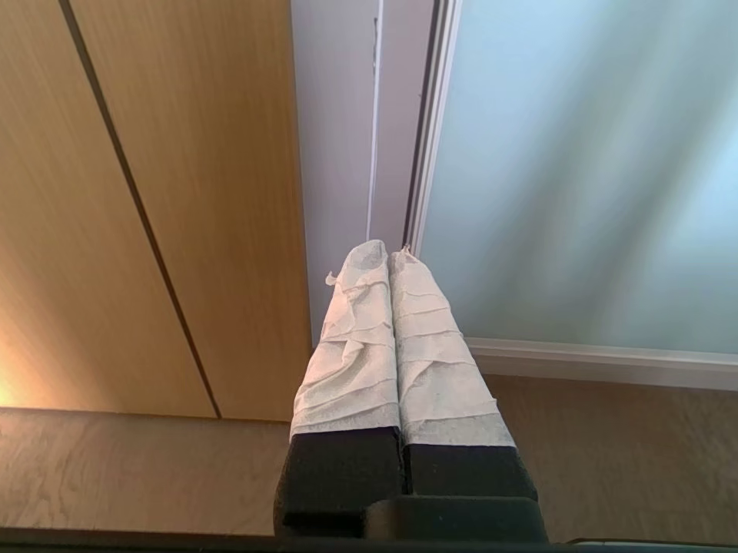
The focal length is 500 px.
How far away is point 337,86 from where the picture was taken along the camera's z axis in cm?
52.1

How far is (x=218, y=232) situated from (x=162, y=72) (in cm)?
17.0

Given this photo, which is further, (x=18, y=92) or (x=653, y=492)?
(x=653, y=492)

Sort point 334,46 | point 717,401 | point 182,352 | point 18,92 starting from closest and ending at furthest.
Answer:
point 18,92 < point 334,46 < point 182,352 < point 717,401

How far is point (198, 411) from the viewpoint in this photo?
80.3cm

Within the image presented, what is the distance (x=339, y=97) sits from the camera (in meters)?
0.53

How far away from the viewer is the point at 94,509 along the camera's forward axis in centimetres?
73.6

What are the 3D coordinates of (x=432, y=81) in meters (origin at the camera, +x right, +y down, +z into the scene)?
(0.067, -0.209, 0.547)

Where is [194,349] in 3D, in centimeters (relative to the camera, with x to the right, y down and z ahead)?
(-23.9, 10.0, 67.0)

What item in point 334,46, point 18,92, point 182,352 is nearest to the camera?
point 18,92

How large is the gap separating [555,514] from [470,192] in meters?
0.51

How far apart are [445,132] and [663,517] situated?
673 millimetres

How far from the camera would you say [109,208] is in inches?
18.83

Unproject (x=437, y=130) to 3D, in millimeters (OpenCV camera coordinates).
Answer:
(78, -169, 589)

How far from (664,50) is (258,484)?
0.77 metres

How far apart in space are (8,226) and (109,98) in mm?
215

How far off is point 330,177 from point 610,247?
1.335 ft

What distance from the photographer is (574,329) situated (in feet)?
2.83

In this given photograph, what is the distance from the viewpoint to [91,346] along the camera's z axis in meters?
0.67

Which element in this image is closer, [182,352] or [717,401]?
[182,352]

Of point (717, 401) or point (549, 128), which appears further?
point (717, 401)

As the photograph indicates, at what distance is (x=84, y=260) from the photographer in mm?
534

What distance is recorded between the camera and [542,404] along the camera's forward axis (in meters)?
0.90
